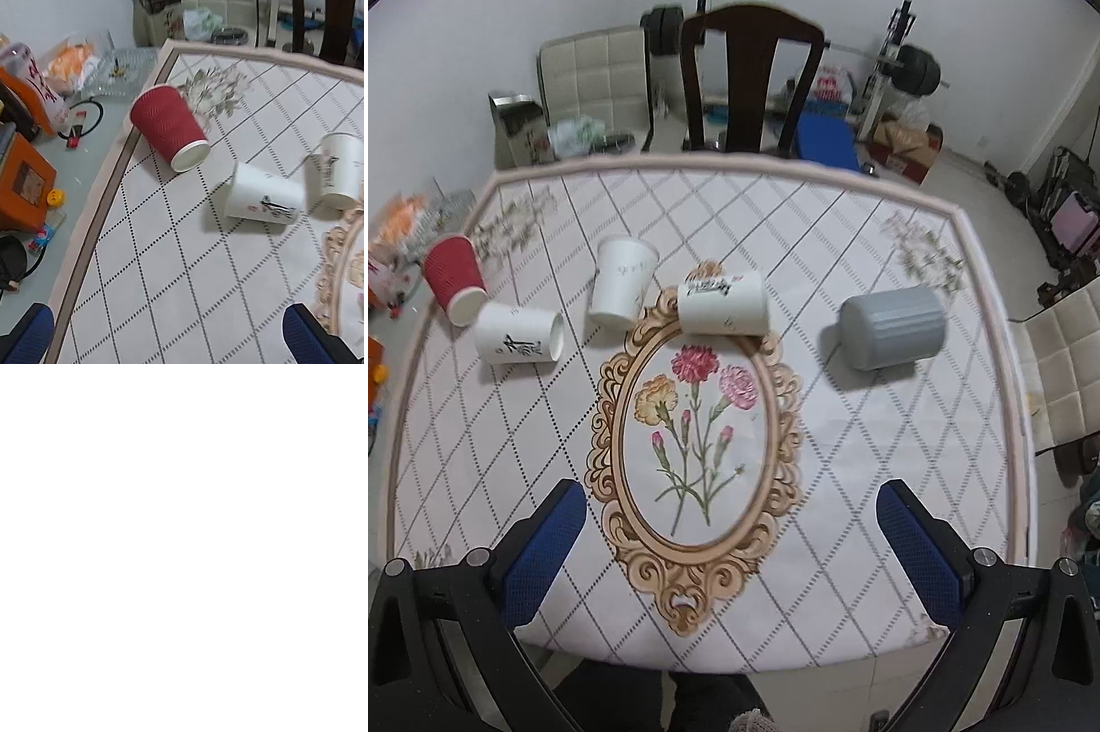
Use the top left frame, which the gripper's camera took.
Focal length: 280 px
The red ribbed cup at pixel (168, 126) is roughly 7.7 cm across.
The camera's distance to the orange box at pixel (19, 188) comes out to 36.6 cm.
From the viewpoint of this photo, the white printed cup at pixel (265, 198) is 30.9 cm away.
